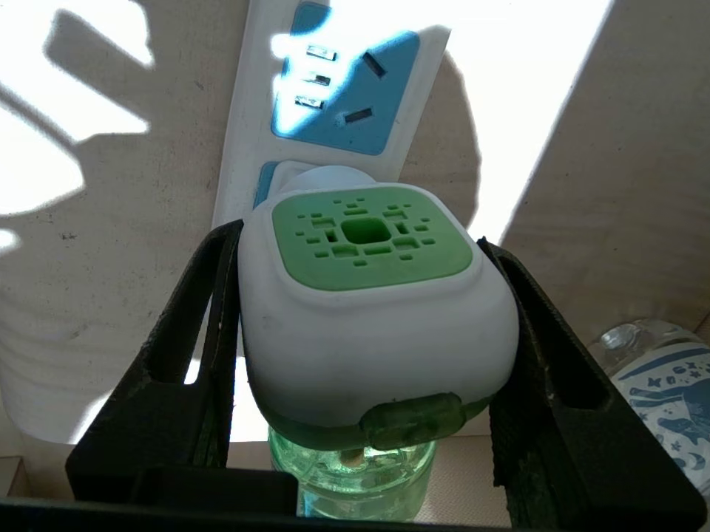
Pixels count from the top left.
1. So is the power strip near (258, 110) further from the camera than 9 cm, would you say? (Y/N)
Y
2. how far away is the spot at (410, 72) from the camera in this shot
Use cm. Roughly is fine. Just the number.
16
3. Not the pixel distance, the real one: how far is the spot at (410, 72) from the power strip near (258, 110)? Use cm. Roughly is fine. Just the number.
5
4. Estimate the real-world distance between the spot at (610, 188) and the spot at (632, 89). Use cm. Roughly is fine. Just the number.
4
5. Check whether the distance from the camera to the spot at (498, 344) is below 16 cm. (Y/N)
Y
